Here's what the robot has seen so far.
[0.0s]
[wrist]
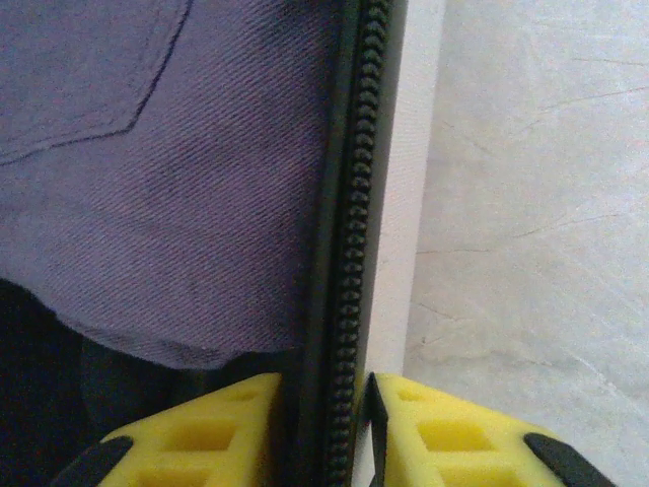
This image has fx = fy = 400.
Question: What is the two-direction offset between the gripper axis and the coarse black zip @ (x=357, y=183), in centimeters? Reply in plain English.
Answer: You'd go 0 centimetres right and 5 centimetres up.

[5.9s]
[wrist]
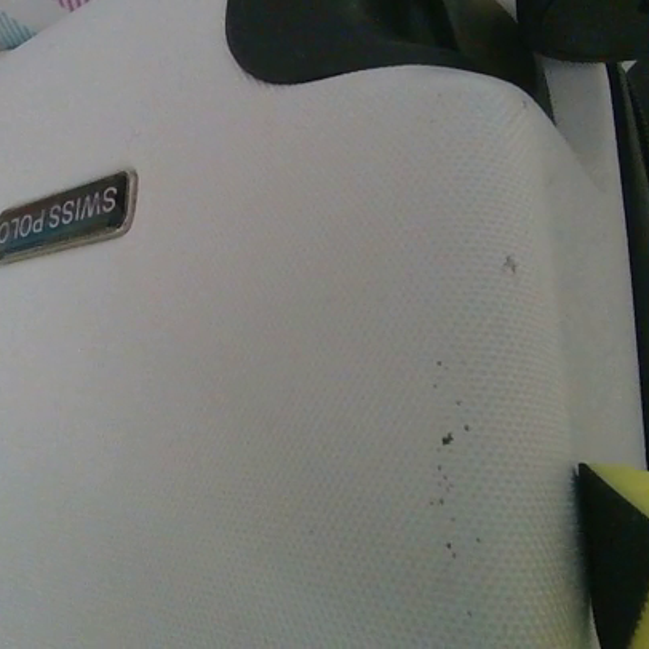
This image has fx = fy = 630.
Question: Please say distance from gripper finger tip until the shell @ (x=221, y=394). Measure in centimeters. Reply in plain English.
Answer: 3 centimetres in a straight line.

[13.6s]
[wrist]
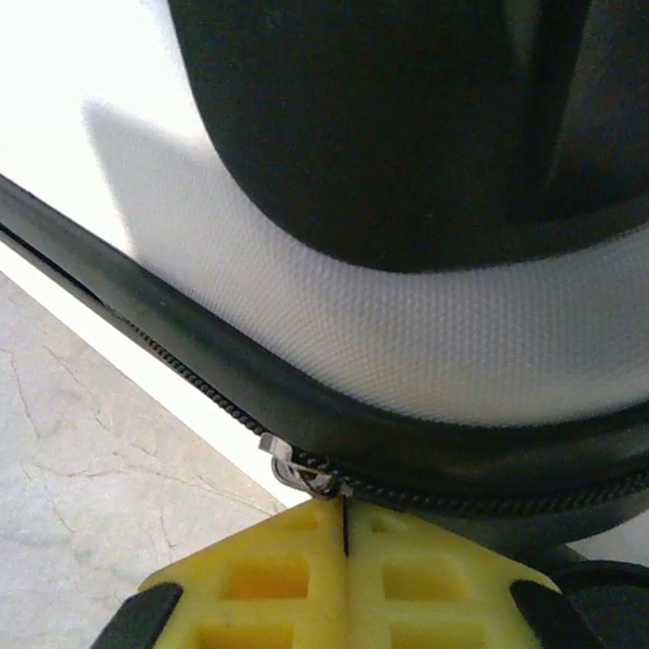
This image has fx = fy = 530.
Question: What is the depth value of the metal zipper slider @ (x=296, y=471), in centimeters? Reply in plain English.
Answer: Maybe 9 centimetres.

